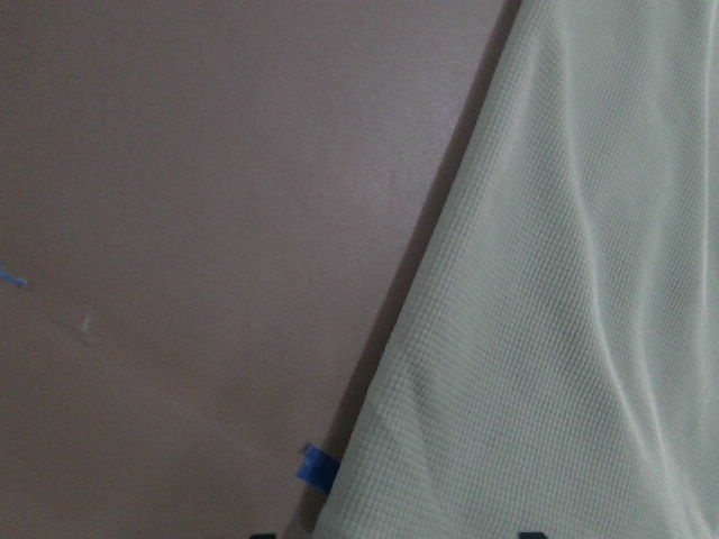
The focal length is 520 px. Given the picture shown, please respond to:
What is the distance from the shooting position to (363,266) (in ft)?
0.560

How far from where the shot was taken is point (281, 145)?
0.158 m

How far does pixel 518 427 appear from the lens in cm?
20.2

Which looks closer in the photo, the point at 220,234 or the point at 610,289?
the point at 220,234

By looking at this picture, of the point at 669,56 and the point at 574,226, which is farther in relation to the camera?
the point at 669,56

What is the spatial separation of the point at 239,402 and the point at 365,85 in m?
0.108

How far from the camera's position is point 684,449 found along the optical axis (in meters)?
0.255

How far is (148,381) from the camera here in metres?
0.140

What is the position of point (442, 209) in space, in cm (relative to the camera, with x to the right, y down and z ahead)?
(2.9, -2.2, 18.6)

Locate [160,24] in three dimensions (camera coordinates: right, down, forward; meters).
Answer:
(-0.054, -0.067, 0.142)

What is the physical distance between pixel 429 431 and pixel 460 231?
71 mm

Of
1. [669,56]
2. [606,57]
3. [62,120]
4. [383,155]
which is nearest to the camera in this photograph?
[62,120]

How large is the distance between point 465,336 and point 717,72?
0.697ft

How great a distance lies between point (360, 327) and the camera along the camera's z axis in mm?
170

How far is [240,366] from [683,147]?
0.235 metres

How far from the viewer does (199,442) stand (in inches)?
5.74

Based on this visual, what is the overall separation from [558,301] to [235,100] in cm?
14.5

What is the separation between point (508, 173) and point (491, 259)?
0.034 m

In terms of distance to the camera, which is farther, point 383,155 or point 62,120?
point 383,155

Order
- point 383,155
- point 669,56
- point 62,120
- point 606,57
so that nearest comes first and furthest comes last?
1. point 62,120
2. point 383,155
3. point 606,57
4. point 669,56

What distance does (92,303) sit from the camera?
133mm

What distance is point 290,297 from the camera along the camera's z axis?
159 mm

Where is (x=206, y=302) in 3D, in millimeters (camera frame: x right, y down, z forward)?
(-43, 8, 147)
